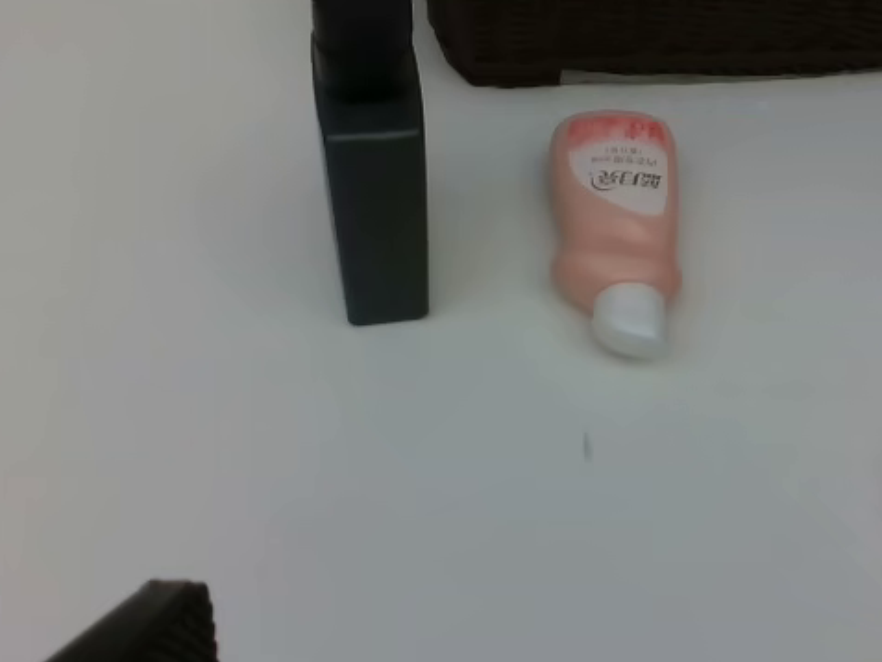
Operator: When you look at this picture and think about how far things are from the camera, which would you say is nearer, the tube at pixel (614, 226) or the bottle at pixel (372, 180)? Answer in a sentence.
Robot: For the tube at pixel (614, 226) versus the bottle at pixel (372, 180), closer to the camera is the bottle.
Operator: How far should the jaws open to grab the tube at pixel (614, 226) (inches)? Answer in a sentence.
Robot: The physical width of the tube at pixel (614, 226) comes out to 1.9 inches.
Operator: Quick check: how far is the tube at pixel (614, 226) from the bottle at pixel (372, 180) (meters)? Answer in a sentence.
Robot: The distance from the tube at pixel (614, 226) to the bottle at pixel (372, 180) is 0.109 meters.
